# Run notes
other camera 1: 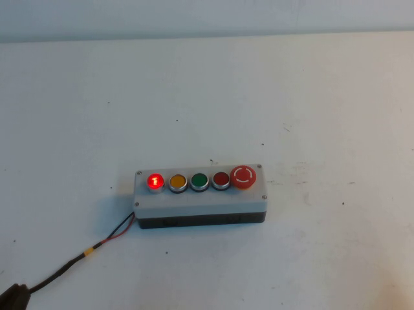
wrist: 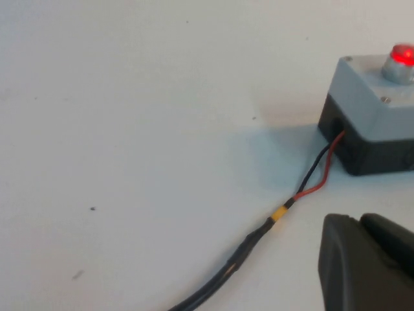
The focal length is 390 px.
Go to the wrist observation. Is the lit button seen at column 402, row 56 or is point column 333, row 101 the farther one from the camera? point column 333, row 101
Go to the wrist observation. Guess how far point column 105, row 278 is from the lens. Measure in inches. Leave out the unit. 9.4
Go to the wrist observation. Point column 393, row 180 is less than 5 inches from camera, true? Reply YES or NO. NO
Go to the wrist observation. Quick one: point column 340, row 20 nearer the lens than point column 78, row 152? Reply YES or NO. NO
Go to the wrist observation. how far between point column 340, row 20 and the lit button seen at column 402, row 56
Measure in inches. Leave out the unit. 12.6
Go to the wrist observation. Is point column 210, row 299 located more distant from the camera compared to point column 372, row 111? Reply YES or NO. NO
